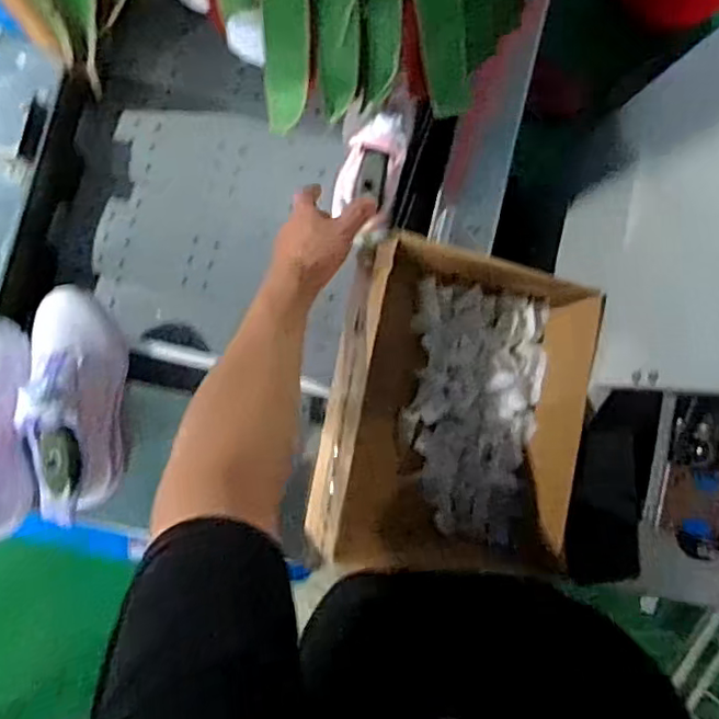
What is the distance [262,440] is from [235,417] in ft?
0.08

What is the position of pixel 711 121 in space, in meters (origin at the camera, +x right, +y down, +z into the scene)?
(0.314, -0.212, 0.566)

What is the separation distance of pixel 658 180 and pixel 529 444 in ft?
1.05

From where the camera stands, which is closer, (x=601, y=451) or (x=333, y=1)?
(x=333, y=1)

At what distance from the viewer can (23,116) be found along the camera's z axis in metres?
0.72

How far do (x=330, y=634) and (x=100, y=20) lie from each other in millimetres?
646

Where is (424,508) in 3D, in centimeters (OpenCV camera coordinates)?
(7.4, 16.7, 75.7)

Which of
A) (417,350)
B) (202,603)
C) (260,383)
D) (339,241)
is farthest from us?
(417,350)

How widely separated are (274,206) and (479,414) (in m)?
0.35

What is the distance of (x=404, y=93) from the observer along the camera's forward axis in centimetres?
69.9

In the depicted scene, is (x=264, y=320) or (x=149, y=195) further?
(x=149, y=195)

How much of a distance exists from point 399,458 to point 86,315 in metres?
0.36

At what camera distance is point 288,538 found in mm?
745

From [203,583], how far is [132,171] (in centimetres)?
49.8

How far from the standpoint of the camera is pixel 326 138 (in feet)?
2.65

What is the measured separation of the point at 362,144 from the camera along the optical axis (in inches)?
27.92

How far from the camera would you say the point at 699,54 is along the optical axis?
60.5cm

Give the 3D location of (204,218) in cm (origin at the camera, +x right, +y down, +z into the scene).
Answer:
(-18.7, -17.1, 81.5)

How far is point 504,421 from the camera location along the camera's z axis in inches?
30.18

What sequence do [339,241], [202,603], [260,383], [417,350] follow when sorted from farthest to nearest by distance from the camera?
[417,350] > [339,241] > [202,603] > [260,383]

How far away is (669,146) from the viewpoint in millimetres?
635

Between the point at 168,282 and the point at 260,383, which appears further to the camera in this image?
the point at 168,282

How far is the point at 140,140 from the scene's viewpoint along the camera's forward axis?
2.671 ft
